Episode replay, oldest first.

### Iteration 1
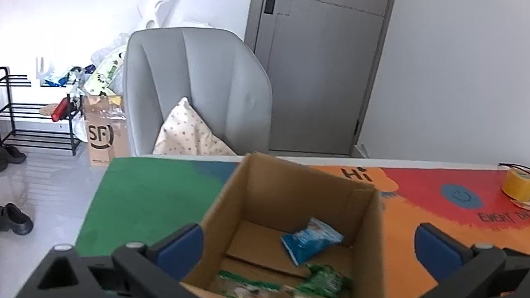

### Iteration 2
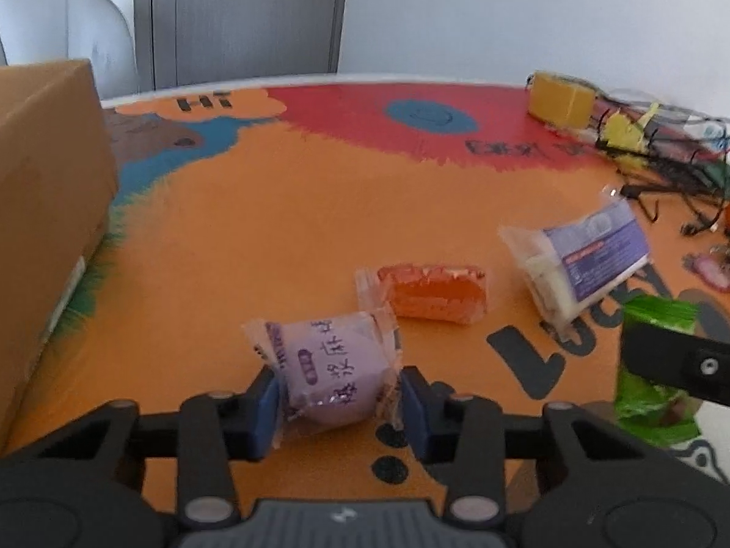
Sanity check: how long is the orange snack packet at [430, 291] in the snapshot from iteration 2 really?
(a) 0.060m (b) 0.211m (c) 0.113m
(a) 0.060m
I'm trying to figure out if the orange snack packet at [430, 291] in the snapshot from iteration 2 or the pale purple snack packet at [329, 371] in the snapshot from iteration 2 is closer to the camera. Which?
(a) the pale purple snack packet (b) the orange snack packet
(a) the pale purple snack packet
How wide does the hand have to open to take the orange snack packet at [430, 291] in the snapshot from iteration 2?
0.024m.
